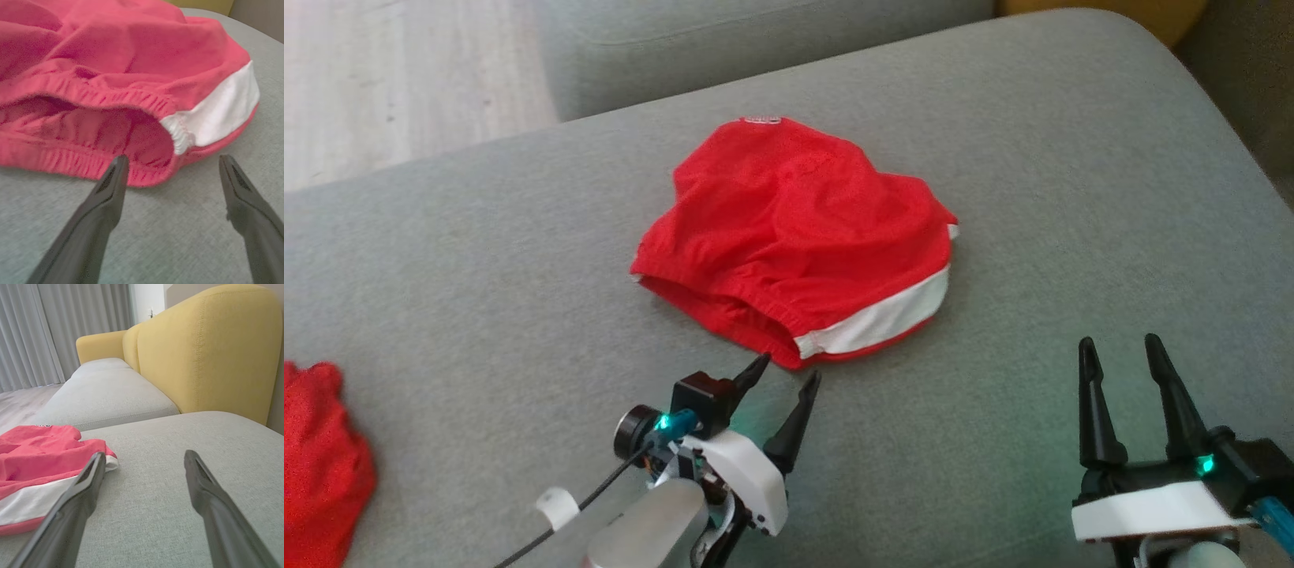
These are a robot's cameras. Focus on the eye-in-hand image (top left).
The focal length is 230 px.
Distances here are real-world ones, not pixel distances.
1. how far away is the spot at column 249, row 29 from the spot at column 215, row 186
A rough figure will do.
Roughly 18 in.
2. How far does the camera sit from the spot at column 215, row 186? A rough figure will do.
Roughly 6 in.
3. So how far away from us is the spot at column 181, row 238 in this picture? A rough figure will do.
Roughly 5 in.
